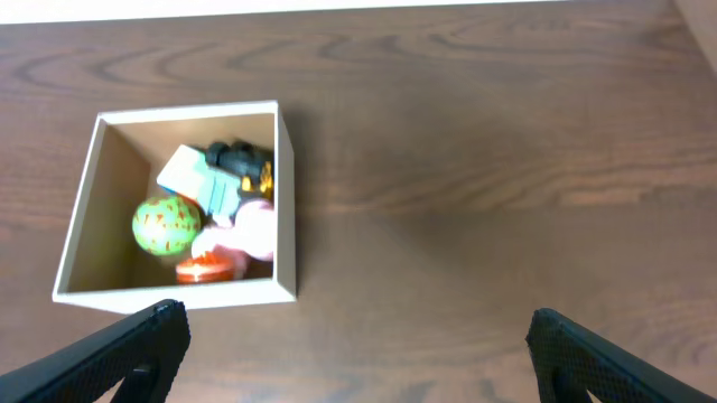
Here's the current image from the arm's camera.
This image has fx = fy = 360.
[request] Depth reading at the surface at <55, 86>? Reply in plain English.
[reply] Approximately 513 mm.
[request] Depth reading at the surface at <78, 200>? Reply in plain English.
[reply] Approximately 330 mm.
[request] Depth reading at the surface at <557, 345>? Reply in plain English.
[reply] Approximately 81 mm.
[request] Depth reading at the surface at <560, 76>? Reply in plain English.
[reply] Approximately 509 mm.
